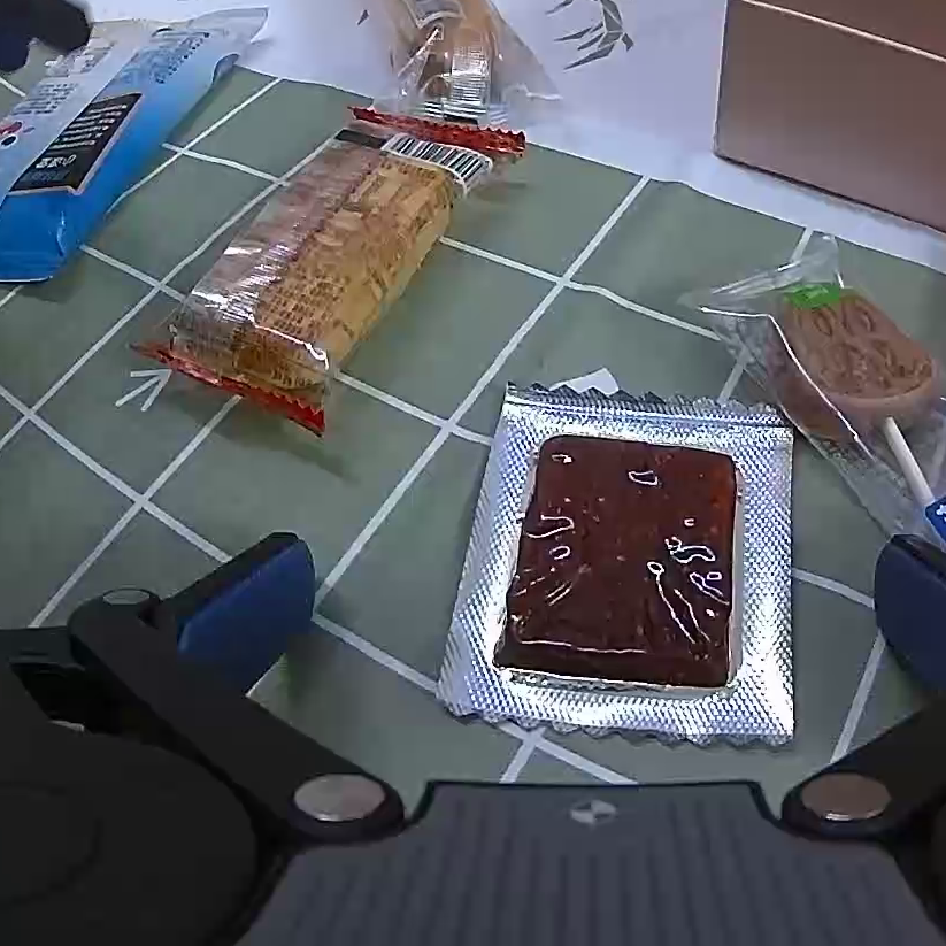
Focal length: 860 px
Prompt: What's the depth to the silver packet @ (751, 706)?
[A] 13 cm
[B] 19 cm
[C] 28 cm
[D] 9 cm
Response: A

Prompt: What distance is the pink cardboard box @ (866, 84) from the camera at?
[A] 13 cm
[B] 45 cm
[C] 20 cm
[D] 30 cm
Response: C

Prompt: Would you mind estimating how wide the silver packet @ (751, 706) is?
[A] 3 cm
[B] 6 cm
Response: B

Prompt: In the actual world, the pink cardboard box @ (866, 84) is how far from the silver packet @ (751, 706)?
[A] 15 cm
[B] 31 cm
Response: A

